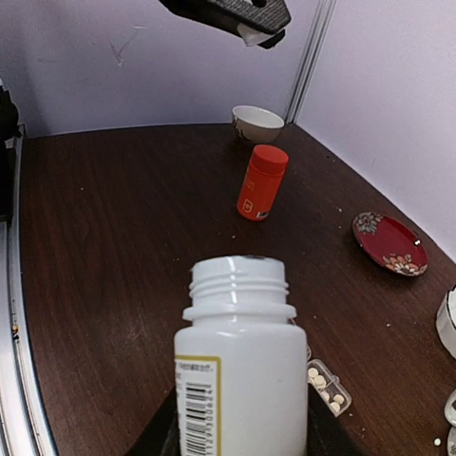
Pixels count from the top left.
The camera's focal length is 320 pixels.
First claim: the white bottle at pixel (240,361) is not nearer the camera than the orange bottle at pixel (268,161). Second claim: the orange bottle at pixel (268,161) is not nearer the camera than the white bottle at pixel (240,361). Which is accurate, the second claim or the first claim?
the second claim

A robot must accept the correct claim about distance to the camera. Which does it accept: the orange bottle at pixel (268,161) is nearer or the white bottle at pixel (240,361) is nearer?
the white bottle is nearer

